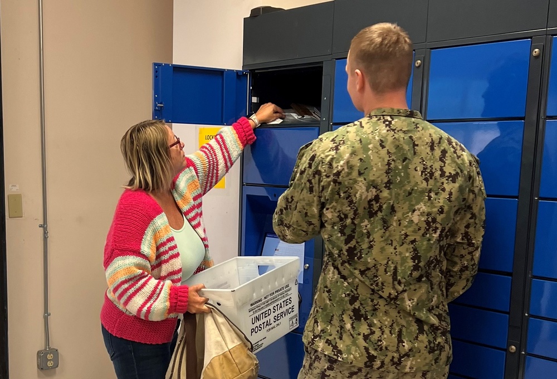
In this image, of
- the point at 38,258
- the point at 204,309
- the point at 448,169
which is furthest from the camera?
the point at 38,258

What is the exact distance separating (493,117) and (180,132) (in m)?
1.70

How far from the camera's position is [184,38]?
2758 mm

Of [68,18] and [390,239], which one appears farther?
[68,18]

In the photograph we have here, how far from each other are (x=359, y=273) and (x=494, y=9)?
106 centimetres

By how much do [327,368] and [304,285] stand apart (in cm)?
77

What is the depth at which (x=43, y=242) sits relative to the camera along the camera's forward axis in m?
2.73

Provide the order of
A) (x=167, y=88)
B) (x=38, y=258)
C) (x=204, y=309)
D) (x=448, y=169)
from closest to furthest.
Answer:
1. (x=448, y=169)
2. (x=204, y=309)
3. (x=167, y=88)
4. (x=38, y=258)

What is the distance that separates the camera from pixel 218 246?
8.74 ft

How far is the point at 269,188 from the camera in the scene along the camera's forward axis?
2.29 m

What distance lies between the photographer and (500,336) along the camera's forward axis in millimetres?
1731

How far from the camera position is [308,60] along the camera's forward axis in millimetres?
2137

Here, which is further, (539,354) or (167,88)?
(167,88)

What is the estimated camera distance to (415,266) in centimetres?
138

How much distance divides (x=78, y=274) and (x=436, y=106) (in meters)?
2.30

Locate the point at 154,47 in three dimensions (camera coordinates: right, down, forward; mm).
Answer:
(-830, -953, 3123)

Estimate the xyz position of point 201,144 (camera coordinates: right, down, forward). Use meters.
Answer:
(-0.40, -0.23, 2.41)

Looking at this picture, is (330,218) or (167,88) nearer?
(330,218)

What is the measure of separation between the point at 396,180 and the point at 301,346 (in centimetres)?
121

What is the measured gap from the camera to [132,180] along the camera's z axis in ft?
5.90

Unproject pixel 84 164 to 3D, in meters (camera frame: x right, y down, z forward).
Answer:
(-1.19, -0.15, 2.87)

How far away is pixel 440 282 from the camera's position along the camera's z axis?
1515 mm

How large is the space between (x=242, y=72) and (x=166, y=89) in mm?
403
